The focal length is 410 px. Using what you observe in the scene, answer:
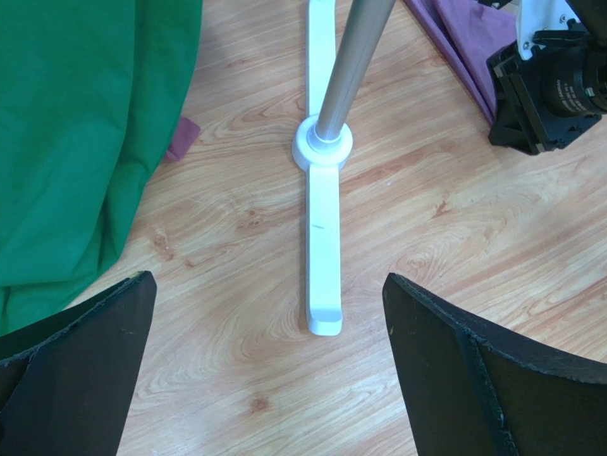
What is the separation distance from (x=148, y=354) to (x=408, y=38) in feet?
1.457

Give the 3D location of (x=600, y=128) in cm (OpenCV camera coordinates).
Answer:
(33.9, -11.3, 49.5)

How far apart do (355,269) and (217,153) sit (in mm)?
180

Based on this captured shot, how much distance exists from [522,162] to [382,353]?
0.863 feet

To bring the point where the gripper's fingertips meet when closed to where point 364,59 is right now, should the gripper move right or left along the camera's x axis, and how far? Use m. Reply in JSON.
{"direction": "right", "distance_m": 0.053}

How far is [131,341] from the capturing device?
12.1 cm

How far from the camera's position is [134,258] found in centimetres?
37.4

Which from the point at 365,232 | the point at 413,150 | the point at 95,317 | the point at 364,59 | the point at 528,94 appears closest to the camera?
the point at 95,317

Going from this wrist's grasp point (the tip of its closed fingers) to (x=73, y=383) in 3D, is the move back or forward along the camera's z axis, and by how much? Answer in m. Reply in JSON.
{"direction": "back", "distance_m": 0.064}

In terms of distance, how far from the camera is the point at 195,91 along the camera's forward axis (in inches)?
16.94

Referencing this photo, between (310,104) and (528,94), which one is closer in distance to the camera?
(528,94)

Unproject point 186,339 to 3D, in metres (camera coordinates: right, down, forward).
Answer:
(-0.106, 0.101, 0.364)

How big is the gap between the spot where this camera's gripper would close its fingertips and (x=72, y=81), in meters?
0.203

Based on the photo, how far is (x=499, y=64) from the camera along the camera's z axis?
1.191 ft

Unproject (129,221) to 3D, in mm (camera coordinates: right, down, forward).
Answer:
(-153, -5, 348)

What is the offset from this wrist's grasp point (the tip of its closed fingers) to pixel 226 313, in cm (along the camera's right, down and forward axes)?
(-5.9, 5.9, 22.6)

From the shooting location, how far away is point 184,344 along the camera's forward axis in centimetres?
36.2

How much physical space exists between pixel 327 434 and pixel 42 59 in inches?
14.09

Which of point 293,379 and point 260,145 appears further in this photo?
point 260,145

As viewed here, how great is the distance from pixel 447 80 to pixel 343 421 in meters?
0.382

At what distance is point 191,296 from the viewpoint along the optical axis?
374 mm

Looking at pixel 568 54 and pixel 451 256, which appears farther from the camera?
pixel 451 256

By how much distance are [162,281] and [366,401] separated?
21.7 cm

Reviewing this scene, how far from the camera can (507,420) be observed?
2.97 inches

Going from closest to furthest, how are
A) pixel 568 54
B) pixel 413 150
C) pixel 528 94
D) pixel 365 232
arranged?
pixel 568 54
pixel 528 94
pixel 365 232
pixel 413 150

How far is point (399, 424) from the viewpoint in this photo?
374mm

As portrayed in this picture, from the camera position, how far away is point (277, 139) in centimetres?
43.0
